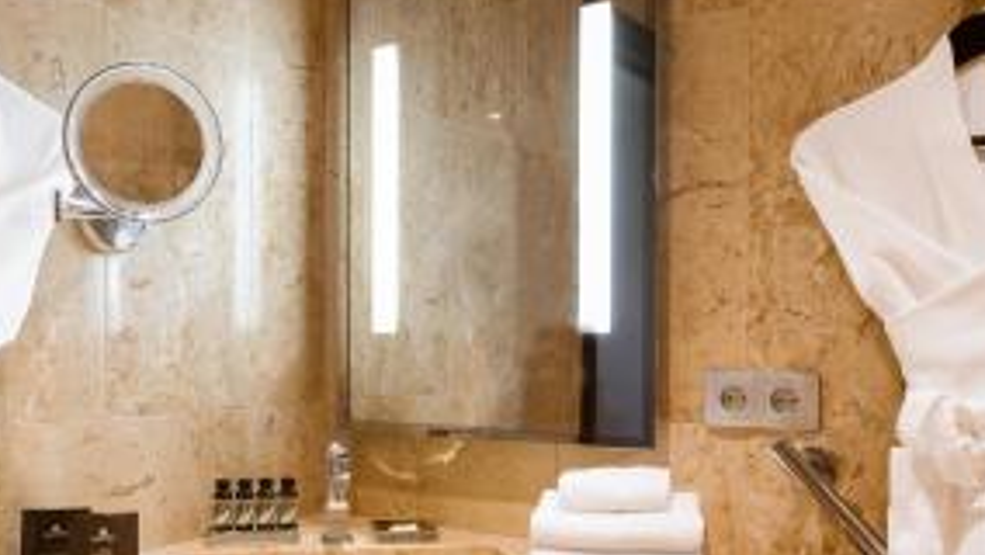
Work out how far the white hand towel on counter seen at [619, 528] is from the bathrobe hanging on hook seen at [969, 431].
0.47 m
Work out how far the large rectangular mirror seen at [504, 175] is from the spot at [50, 379].
0.79 m
Work out how far the spot at [279, 365] is from the spot at [140, 390].
0.33 m
I'm trying to tell which is farther from the camera, the large rectangular mirror seen at [504, 175] or the white hand towel on counter seen at [619, 528].
The large rectangular mirror
Please tell me the depth of the bathrobe hanging on hook seen at [969, 431] as seen from the camera.
1.65 m
Looking at this photo, what's the depth of the spot at [279, 365]?
2.36 m
Checking: how far is the spot at [140, 390] from my camera right now?
2.08 m
Is the spot at [352, 171] out past 1 m from the camera? (Y/N)
Y
